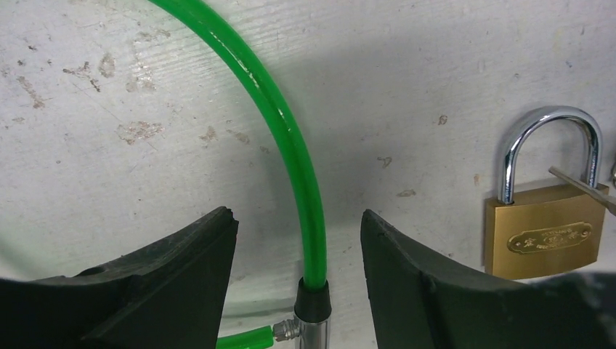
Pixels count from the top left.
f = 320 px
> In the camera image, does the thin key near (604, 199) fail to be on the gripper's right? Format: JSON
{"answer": "no"}
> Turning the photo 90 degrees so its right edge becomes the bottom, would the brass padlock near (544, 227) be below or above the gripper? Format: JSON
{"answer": "below"}
